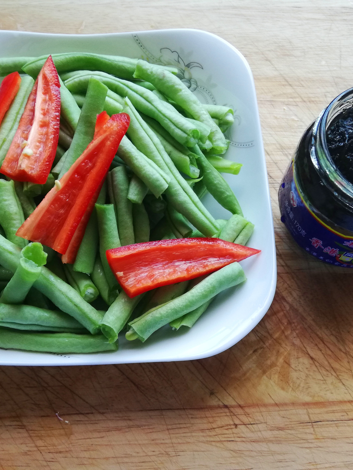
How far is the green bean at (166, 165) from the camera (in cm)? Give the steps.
Opposite edges: (124, 99), (217, 235)
Actual size ≈ 8.0 cm
Size in the image = √((217 - 124)² + (235 - 99)²) = 165 px
Focal length ≈ 470 px
Depth = focal length × actual size / size in the image = 470 × 8.0 / 165 = 22.8 cm
